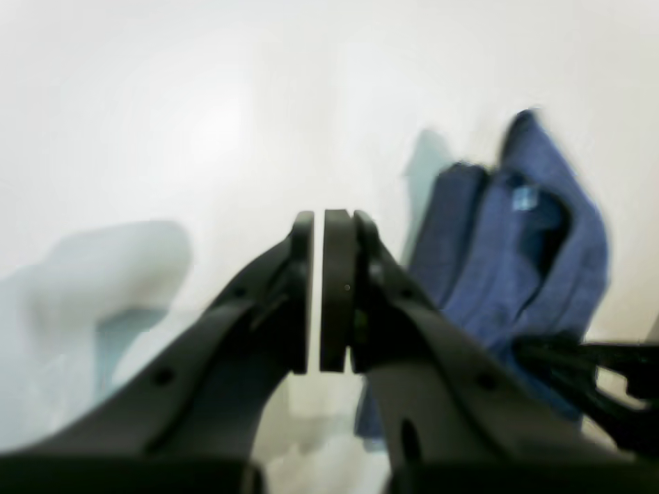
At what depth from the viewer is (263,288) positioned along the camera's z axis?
0.284 feet

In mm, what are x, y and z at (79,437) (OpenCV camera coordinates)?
(-33, 25, 50)

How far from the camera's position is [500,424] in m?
0.05

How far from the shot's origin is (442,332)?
7.3cm

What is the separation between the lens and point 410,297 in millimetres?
85

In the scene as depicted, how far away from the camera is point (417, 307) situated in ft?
0.26

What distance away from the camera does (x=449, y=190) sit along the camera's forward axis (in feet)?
0.82

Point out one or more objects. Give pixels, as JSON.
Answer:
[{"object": "t-shirt", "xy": [507, 262]}, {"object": "table", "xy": [161, 101]}]

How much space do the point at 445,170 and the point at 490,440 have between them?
0.742ft

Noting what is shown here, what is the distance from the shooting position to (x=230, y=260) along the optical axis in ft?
0.62

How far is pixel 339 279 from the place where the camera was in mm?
94

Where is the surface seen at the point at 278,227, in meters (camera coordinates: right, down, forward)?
(-0.027, -0.010, 0.199)
